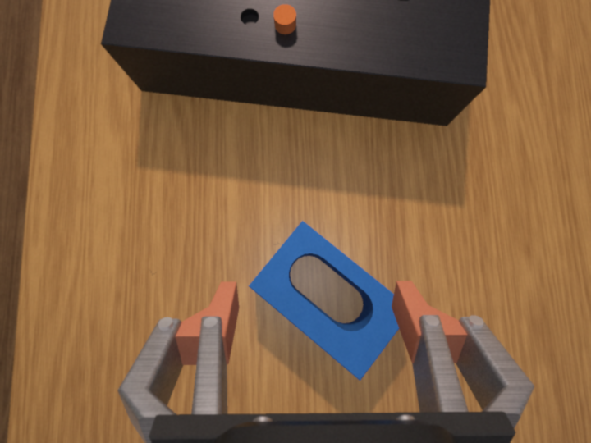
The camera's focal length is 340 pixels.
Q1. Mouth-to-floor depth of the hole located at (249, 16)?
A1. About 4 mm.

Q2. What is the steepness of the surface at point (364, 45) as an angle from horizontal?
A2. About 0 deg.

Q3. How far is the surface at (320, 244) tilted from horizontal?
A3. About 0 deg.

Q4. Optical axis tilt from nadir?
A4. About 8 deg.

